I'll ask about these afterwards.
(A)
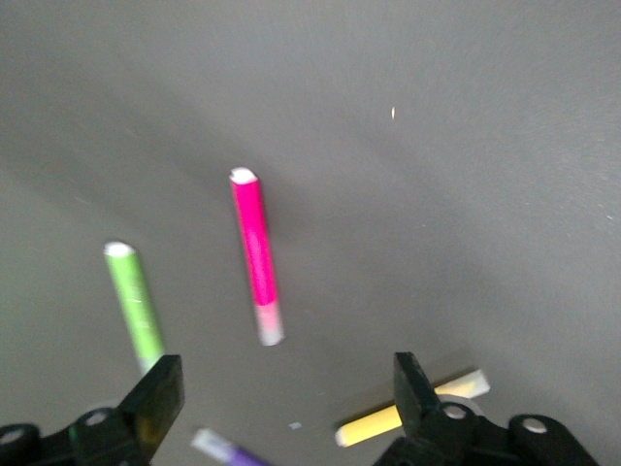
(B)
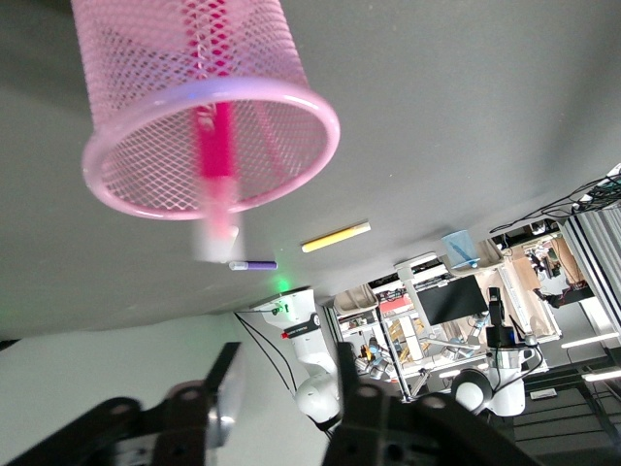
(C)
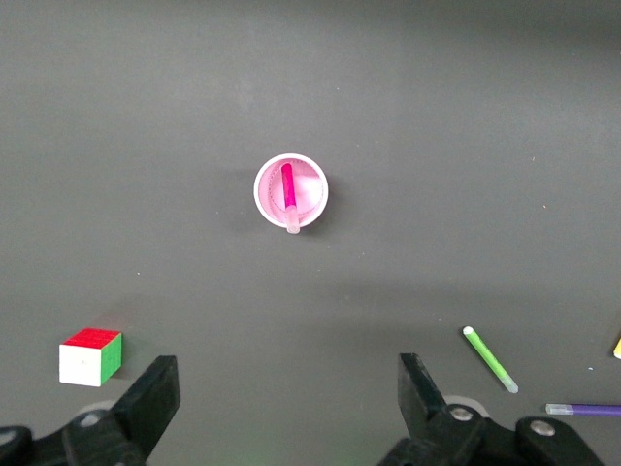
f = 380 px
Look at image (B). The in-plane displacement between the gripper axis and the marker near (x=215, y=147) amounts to 24 mm to the left and 96 mm up.
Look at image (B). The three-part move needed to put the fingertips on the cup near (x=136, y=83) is 37 mm to the left, 109 mm up and 55 mm back.
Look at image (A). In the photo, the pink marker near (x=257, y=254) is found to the left of the gripper.
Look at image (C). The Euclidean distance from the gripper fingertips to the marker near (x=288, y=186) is 323 mm.
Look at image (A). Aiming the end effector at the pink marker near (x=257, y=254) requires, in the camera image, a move up.
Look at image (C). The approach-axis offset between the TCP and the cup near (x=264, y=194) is 329 mm.
